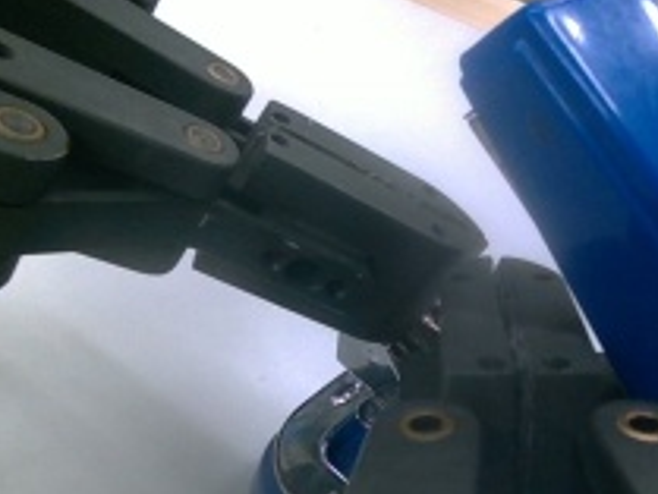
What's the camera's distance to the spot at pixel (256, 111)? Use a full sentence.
The spot at pixel (256, 111) is at a depth of 0.256 m.
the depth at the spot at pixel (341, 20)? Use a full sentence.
The spot at pixel (341, 20) is at a depth of 0.314 m.
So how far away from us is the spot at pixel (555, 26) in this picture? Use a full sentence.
The spot at pixel (555, 26) is at a depth of 0.068 m.
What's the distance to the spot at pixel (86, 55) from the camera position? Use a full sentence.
In this image, the depth of the spot at pixel (86, 55) is roughly 0.103 m.
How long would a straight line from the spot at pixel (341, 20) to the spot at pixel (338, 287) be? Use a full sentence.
Going straight from the spot at pixel (341, 20) to the spot at pixel (338, 287) covers 0.236 m.
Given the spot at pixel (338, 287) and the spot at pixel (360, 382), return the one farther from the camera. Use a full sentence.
Of the spot at pixel (338, 287) and the spot at pixel (360, 382), the one with the larger depth is the spot at pixel (360, 382).
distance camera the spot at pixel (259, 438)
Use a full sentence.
Along the camera's viewing axis, the spot at pixel (259, 438) is 0.148 m out.
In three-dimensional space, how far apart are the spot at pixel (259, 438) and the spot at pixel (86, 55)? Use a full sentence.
The distance separating the spot at pixel (259, 438) and the spot at pixel (86, 55) is roughly 0.084 m.
